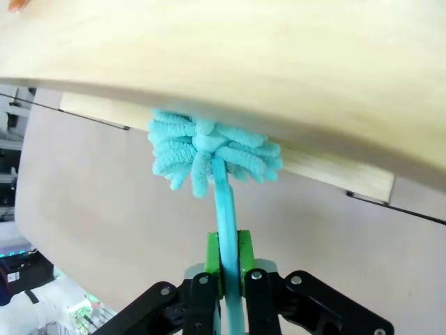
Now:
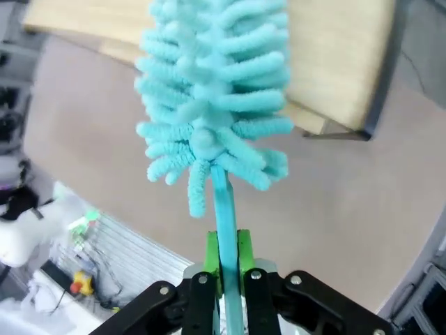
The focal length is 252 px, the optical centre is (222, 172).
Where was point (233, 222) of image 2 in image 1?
moved
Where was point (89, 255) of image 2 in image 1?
out of view
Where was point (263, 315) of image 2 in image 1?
on the gripper
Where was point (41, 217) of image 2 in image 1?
[35, 299]
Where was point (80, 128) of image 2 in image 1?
[66, 203]
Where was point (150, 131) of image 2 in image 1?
moved
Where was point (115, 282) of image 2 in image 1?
out of view
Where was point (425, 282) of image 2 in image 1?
out of view
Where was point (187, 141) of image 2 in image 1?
moved
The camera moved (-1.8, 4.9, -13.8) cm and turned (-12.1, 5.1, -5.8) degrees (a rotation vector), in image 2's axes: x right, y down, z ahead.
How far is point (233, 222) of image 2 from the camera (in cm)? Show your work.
Same point in image 1: it moved, so can't triangulate
Estimated depth ≈ 12.0 cm
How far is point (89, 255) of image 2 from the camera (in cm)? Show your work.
Same point in image 1: out of view, so can't triangulate
Estimated depth ≈ 83.6 cm
